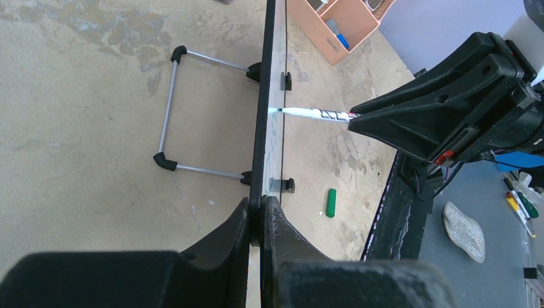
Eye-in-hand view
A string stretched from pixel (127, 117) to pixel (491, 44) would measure 0.333 m.
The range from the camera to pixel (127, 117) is 0.288 m.
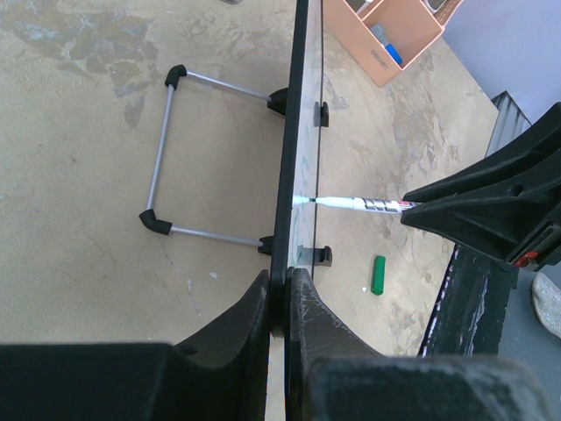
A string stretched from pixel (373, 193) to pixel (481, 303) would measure 0.209 m.
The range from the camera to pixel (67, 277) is 0.264 m.
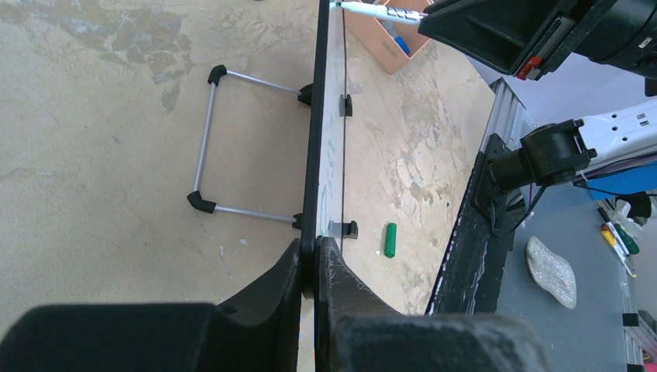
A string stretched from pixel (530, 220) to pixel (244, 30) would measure 0.584 m.
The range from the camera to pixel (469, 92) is 0.665 m.
